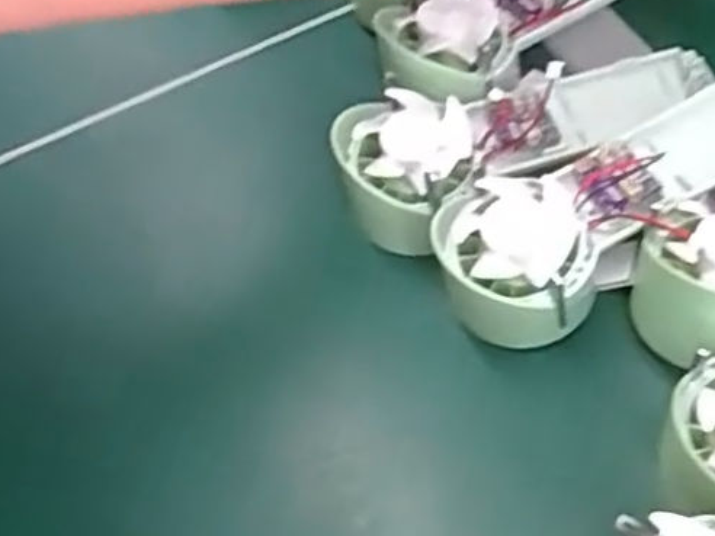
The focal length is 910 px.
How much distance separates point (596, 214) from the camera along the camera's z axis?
1.194 feet

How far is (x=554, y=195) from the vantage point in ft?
1.134

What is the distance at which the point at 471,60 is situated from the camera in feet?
1.323

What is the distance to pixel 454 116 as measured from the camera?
0.379m

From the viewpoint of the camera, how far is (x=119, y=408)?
0.804 meters

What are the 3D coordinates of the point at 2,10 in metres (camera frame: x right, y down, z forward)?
(-0.100, -0.074, 0.284)

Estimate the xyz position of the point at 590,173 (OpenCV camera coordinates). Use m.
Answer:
(0.097, -0.039, 0.367)

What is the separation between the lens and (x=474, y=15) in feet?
1.334

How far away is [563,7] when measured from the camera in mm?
420

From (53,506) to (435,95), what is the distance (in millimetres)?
524

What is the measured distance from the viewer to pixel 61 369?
2.602 ft

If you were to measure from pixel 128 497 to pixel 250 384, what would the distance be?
0.130 metres

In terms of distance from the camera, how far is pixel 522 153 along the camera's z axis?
0.387 meters

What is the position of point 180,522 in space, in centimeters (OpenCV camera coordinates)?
(-13.6, 20.4, 77.8)
